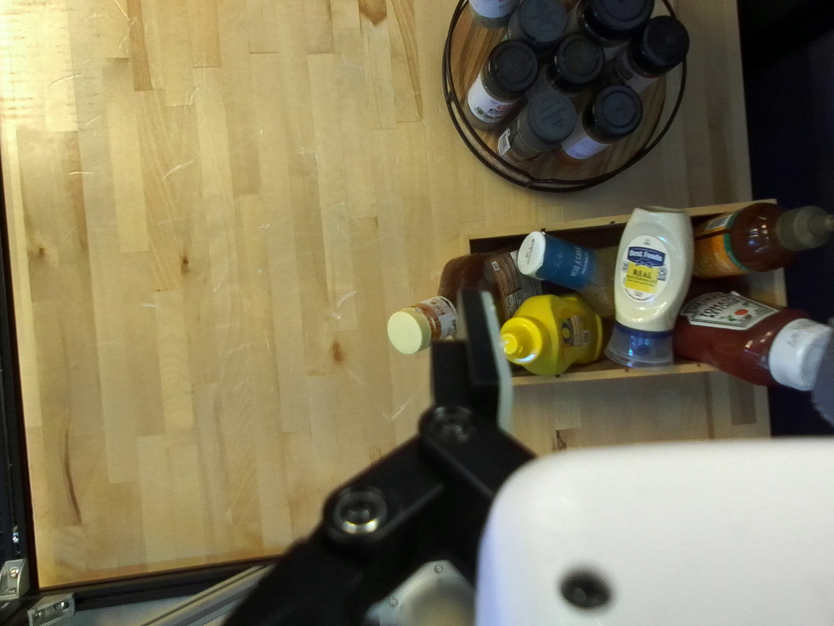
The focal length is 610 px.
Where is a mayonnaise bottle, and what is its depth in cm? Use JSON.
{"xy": [655, 244], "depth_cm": 50.9}
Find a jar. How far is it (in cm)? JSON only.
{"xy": [509, 72], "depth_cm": 50.2}
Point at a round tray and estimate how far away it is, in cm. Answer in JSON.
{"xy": [551, 174], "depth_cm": 61.7}
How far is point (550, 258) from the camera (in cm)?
53.4
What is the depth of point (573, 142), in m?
0.550
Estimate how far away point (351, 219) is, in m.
0.620
